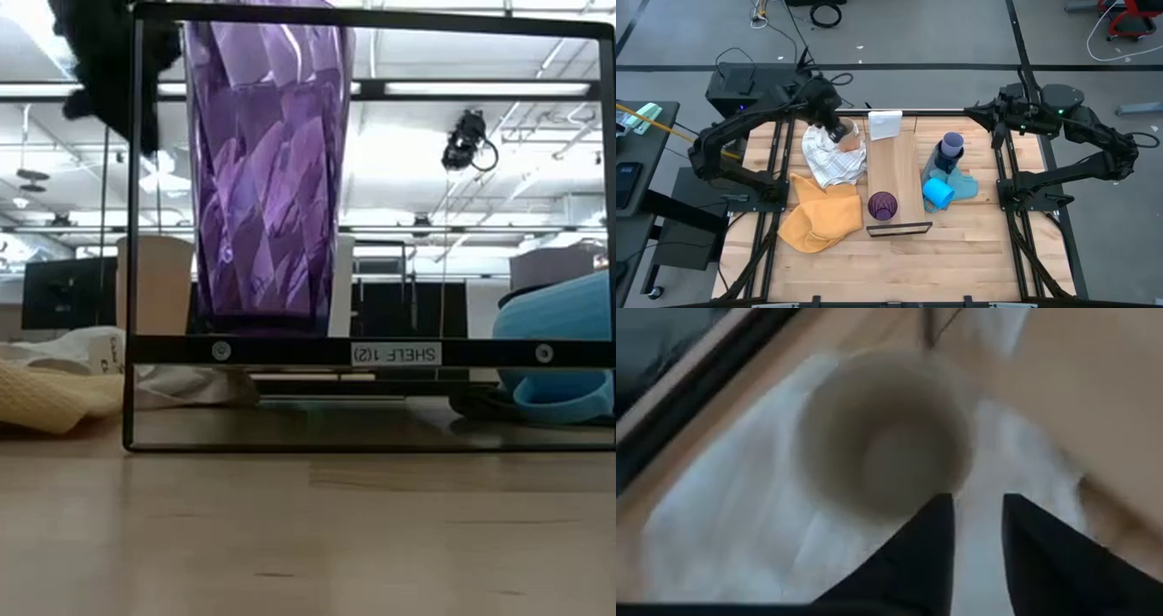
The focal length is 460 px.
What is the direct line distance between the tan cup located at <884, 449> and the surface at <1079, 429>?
143 mm

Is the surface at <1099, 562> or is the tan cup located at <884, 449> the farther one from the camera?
the tan cup located at <884, 449>

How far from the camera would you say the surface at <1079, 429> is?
312 mm

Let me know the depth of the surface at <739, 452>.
355 mm

